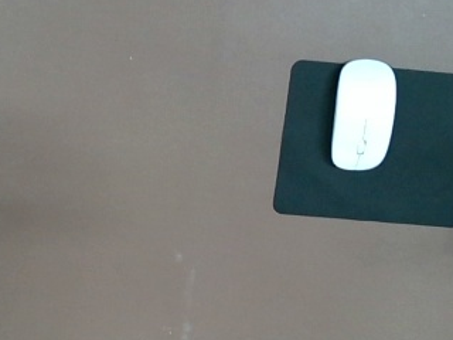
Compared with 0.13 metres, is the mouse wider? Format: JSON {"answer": false}
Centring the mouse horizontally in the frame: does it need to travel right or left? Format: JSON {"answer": "left"}
